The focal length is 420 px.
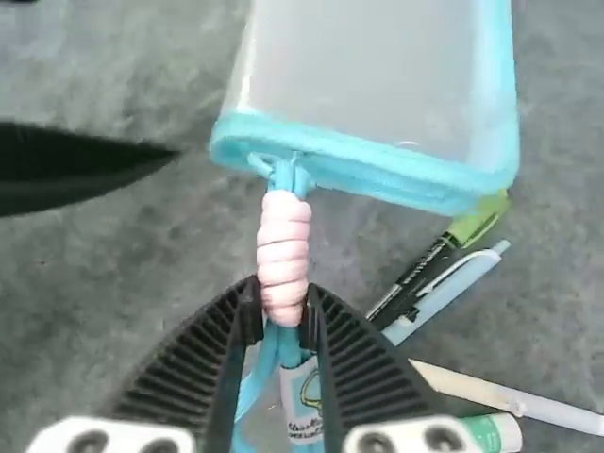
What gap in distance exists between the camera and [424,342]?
0.235 m

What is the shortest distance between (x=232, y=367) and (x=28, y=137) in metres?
0.081

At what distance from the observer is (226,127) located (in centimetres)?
14.3

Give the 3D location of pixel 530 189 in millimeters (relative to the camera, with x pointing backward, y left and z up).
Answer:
(-248, -127, 22)

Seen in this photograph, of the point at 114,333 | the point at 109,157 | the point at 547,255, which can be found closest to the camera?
the point at 109,157

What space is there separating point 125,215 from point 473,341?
0.200m

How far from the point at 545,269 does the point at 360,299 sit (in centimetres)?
11.0

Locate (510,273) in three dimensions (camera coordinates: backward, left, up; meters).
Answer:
(-0.244, -0.113, -0.026)

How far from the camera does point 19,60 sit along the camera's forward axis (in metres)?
0.221

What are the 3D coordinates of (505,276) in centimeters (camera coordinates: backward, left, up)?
(-24.3, -11.0, -2.8)

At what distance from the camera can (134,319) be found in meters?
0.219

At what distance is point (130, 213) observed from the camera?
222mm

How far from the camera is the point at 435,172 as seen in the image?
0.160 meters

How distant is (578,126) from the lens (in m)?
0.255

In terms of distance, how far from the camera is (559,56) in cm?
25.7

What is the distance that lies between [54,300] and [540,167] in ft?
0.903

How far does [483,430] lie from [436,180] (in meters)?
0.143

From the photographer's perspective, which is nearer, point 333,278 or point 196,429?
point 196,429

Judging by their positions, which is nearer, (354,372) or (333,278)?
(354,372)

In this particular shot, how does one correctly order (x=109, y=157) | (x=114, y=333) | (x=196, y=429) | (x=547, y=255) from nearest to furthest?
(x=196, y=429)
(x=109, y=157)
(x=114, y=333)
(x=547, y=255)

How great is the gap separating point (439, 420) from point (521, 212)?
0.653ft

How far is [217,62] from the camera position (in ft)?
0.762

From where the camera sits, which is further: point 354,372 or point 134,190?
point 134,190
